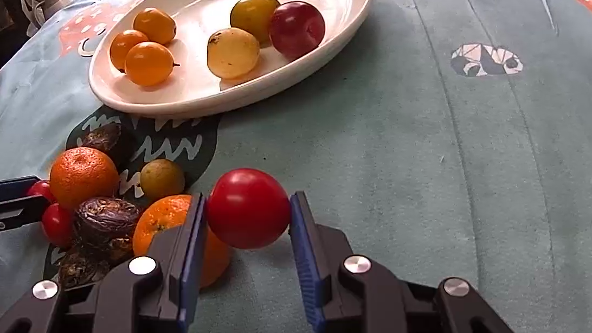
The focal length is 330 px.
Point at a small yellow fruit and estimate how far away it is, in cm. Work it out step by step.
Location: (232, 49)
Opposite edges: (207, 53), (259, 53)
Apparent size = 259 - 207 = 52 px
True size ≈ 3.5 cm
Distance from the camera = focal length × true size / apparent size = 330 × 3.5 / 52 = 22.2 cm
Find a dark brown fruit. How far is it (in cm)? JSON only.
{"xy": [112, 139], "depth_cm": 21.9}
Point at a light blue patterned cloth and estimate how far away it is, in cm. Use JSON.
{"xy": [497, 132], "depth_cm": 13.8}
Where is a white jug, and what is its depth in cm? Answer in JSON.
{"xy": [49, 0], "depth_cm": 94.3}
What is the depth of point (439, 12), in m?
0.217
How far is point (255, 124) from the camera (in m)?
0.199
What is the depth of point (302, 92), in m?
0.208
